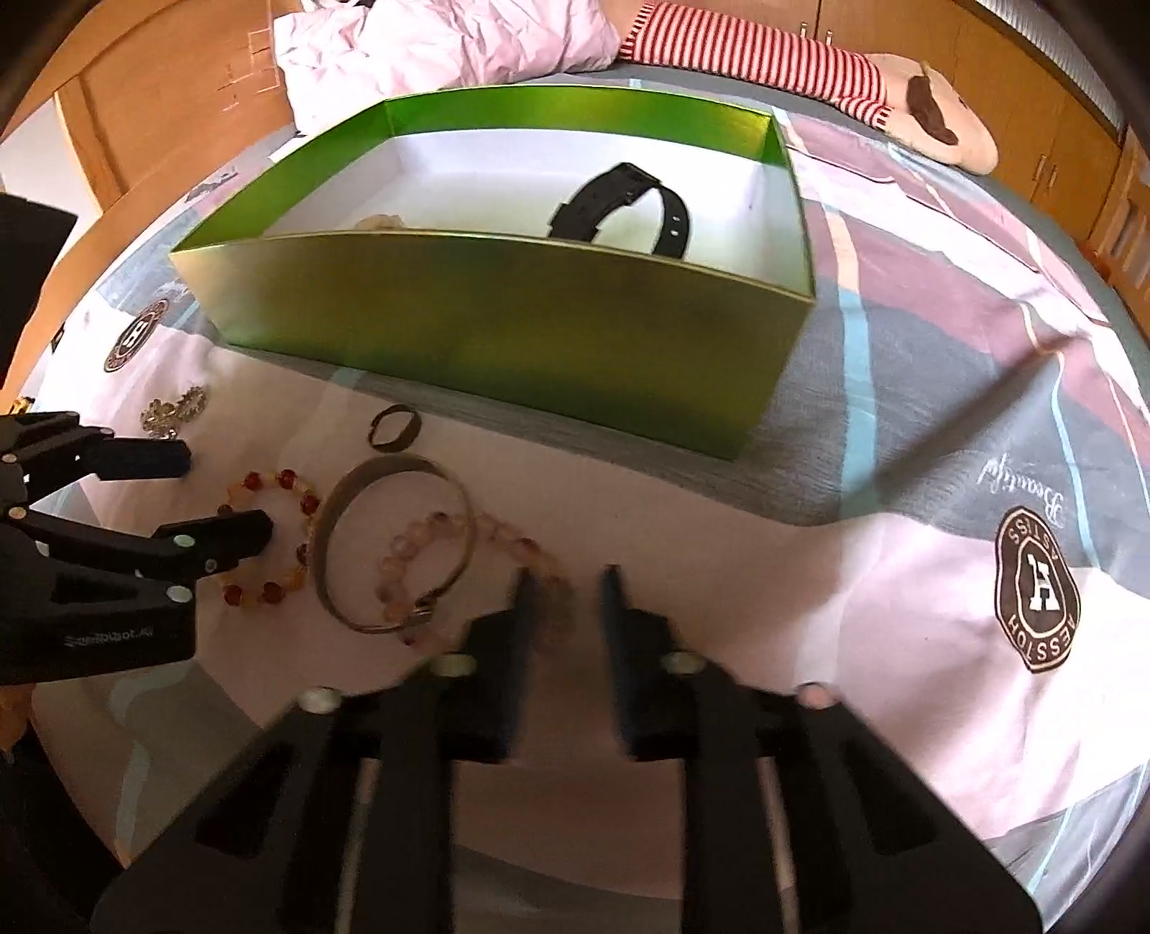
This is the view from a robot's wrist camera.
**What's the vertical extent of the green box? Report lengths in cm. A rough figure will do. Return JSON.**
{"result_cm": 7}

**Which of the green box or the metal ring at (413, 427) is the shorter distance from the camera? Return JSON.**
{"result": "green box"}

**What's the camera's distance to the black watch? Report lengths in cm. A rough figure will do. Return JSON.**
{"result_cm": 13}

